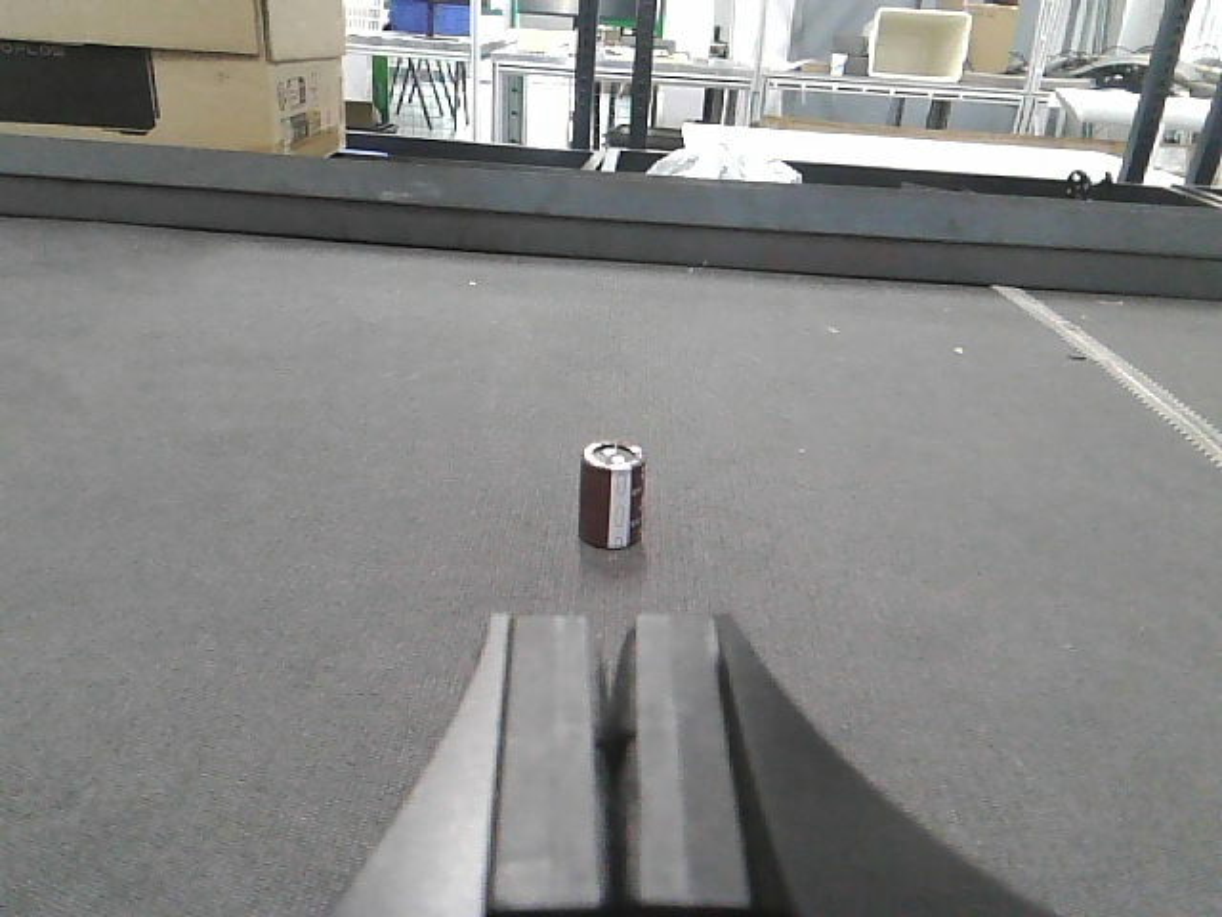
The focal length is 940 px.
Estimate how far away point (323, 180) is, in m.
0.927
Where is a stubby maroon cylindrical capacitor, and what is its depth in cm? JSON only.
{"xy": [613, 467], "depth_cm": 41.9}
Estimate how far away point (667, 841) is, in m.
0.079
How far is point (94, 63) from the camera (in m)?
0.933
